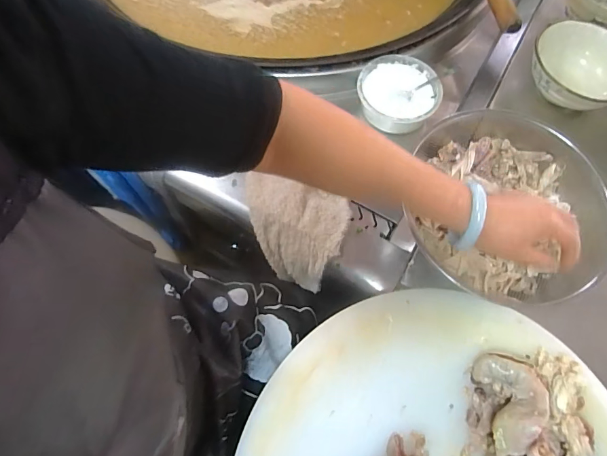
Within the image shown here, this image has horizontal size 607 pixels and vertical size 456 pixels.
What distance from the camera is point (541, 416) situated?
0.38 meters

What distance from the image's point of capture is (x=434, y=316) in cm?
46.9

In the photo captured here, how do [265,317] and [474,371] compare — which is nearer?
[474,371]

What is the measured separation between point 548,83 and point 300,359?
51.8 cm

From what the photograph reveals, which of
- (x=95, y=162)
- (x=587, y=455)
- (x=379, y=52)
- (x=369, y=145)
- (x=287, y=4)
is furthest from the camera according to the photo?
(x=287, y=4)

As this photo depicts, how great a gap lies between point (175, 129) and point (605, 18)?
0.62 m

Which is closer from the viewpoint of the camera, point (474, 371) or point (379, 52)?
point (474, 371)

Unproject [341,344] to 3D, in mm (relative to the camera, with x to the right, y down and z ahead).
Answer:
(47, 140, 475)

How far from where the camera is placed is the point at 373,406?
0.45 metres

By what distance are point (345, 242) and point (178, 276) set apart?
0.761 ft

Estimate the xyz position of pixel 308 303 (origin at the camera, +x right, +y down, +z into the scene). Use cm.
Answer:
(0.9, 11.2, 59.0)

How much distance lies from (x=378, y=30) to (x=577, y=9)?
0.33 meters

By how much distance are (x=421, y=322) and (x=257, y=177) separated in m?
0.31

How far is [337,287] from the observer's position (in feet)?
1.97

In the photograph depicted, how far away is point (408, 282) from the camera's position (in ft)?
1.75

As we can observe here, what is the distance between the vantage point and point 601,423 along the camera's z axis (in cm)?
40.2

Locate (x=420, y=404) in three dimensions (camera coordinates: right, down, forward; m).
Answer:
(0.133, 0.197, 0.439)

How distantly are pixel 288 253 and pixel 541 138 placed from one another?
0.39 metres

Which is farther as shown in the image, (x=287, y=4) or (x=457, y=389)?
(x=287, y=4)

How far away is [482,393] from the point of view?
43.2 centimetres

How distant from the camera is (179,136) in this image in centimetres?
28.4

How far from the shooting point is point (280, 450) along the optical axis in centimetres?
44.1

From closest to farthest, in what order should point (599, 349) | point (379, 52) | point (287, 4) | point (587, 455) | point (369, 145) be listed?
point (369, 145)
point (587, 455)
point (599, 349)
point (379, 52)
point (287, 4)
